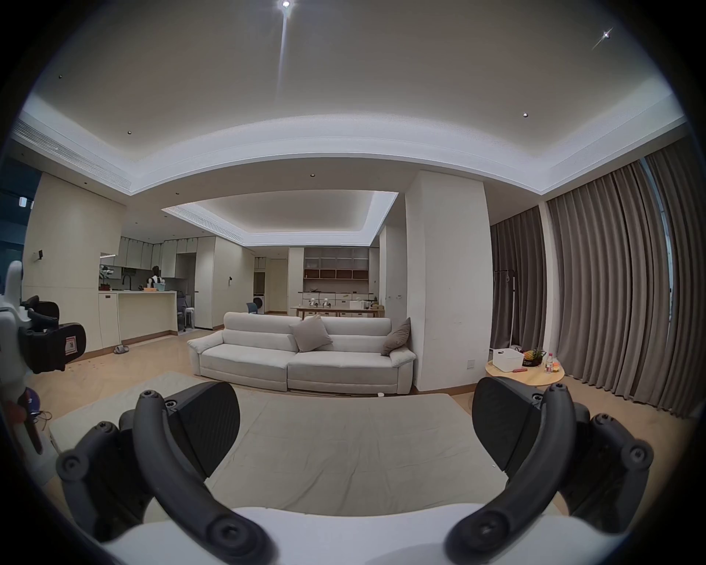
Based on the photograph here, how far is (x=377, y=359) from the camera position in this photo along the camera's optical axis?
2.17m

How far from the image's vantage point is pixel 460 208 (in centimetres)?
191.0

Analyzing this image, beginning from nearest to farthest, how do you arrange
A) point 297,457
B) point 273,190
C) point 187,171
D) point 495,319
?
point 297,457
point 187,171
point 273,190
point 495,319

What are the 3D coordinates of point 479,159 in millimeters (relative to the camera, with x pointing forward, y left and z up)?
(1840, -1448, 1405)

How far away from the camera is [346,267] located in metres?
5.80

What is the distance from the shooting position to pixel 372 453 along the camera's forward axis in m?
0.64

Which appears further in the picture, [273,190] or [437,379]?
[273,190]

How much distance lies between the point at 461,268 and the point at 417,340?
856mm

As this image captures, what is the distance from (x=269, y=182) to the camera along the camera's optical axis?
7.178ft

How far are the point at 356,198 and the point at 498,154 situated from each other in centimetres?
236.1

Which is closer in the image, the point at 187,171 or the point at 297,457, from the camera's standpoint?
the point at 297,457

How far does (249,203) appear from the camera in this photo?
3475mm

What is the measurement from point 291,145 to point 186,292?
5423mm

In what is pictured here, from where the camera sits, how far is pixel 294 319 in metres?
2.66

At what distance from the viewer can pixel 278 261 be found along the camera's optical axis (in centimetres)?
644.5

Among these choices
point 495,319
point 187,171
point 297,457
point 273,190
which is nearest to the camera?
point 297,457

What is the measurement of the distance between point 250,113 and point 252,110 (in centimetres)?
4.2

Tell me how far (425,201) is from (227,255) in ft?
17.16

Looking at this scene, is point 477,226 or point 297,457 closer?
point 297,457

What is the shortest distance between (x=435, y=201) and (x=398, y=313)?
8.059 ft

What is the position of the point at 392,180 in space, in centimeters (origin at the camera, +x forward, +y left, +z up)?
(219.2, -45.7, 116.8)

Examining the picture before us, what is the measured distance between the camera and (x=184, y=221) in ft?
10.43

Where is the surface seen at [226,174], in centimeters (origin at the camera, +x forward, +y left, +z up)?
(186.7, 141.6, 121.2)
